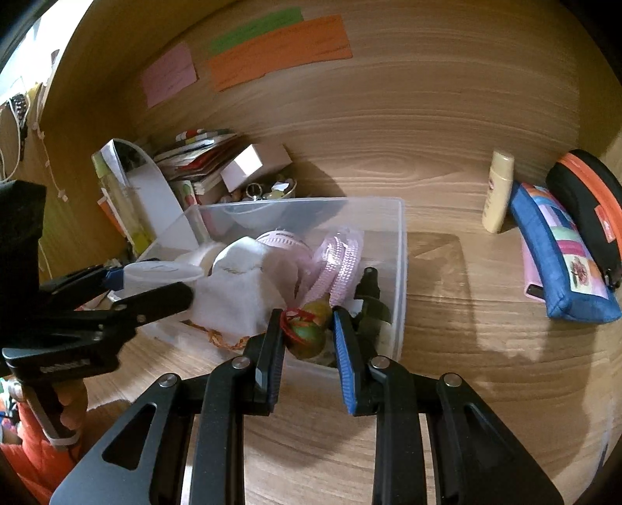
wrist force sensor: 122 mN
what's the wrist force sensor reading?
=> 122 mN
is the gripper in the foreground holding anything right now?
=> it doesn't look like it's gripping anything, since its two fingers are apart in front of the clear plastic bin.
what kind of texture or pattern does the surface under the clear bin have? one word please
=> woodgrain
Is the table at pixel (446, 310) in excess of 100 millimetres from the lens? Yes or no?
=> yes
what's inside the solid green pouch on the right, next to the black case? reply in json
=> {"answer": null, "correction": "the pouch next to the black case is blue with a colourful printed panel, not solid green, and its contents can't be seen"}
